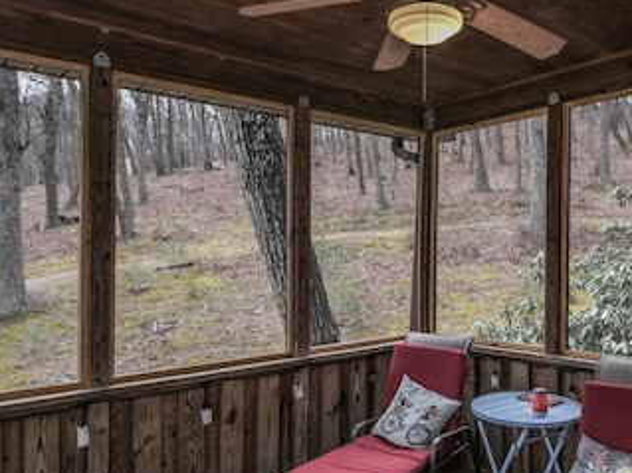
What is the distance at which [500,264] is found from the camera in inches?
166

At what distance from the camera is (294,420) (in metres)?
3.90

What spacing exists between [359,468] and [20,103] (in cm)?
266

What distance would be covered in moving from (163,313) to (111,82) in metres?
1.35

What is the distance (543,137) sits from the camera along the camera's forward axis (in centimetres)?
392

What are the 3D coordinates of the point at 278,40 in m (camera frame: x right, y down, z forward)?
(-0.20, -1.16, 3.52)

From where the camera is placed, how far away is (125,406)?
3352mm

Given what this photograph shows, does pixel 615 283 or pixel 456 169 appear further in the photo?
pixel 456 169

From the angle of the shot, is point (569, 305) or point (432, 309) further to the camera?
point (432, 309)

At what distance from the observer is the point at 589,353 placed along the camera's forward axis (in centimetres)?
348

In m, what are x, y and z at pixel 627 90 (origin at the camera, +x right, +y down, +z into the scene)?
(1.97, -0.93, 3.36)

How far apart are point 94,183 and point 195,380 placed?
4.15 ft

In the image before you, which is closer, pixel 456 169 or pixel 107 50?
pixel 107 50

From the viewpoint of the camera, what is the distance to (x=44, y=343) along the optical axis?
10.7 ft

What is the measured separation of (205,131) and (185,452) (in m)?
1.98

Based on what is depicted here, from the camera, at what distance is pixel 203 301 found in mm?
3734

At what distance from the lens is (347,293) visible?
4.41m

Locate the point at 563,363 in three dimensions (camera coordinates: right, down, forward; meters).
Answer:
(1.64, 0.84, 3.51)

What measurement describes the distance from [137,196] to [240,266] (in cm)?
78

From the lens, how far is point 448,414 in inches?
136

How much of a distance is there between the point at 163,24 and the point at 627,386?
3195mm
